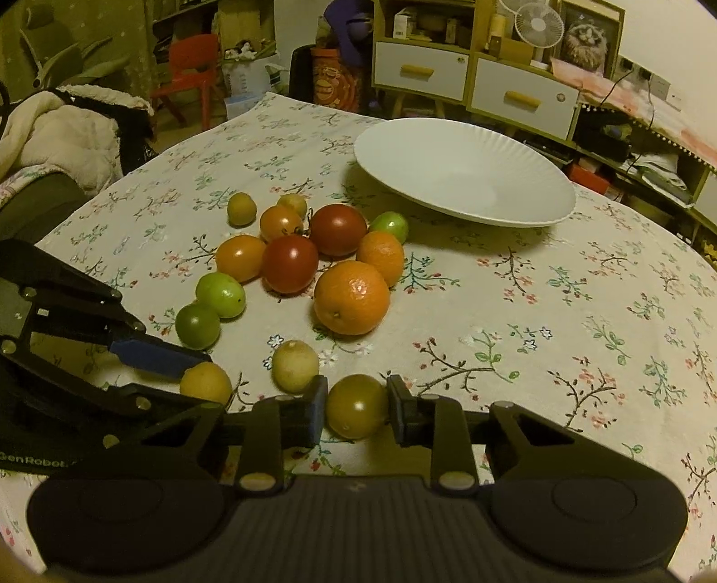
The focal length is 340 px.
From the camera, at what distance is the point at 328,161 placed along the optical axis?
0.348 meters

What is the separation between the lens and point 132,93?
157.8 centimetres

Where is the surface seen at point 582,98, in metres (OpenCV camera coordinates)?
(0.723, -0.634, 0.774)

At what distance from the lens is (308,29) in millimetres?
1356

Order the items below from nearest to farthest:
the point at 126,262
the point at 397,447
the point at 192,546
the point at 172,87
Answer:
the point at 192,546
the point at 397,447
the point at 126,262
the point at 172,87

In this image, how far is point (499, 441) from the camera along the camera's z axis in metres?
0.074

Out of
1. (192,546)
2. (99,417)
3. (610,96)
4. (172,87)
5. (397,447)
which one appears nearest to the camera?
(192,546)

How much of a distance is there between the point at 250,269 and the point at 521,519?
0.679 ft

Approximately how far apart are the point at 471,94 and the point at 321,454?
122.6 centimetres

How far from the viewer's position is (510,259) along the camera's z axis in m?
0.242

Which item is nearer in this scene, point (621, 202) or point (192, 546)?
point (192, 546)

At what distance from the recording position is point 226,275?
0.198m

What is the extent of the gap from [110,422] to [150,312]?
0.125 meters

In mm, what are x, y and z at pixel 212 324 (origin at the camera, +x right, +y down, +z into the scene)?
(-83, 18, 178)

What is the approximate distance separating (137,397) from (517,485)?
13.5 centimetres

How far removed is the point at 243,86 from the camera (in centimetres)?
138.3

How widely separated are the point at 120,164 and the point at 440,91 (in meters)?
1.056

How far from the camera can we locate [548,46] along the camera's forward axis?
0.810 meters

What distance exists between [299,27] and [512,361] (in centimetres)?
191.0

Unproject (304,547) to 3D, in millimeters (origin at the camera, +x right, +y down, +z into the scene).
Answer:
(-8, 35, 36)

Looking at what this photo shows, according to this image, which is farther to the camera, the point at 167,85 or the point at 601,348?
the point at 167,85

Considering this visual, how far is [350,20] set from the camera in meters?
1.045

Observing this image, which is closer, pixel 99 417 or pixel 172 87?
pixel 99 417
